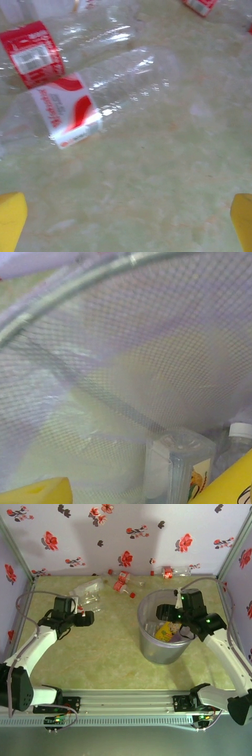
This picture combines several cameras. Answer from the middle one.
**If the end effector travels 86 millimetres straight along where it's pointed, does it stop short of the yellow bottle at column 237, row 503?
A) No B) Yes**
A

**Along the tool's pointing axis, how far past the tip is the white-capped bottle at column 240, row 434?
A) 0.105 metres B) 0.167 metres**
B

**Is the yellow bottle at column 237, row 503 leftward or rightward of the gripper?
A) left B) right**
B

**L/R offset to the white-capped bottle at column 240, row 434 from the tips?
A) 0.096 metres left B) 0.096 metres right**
B

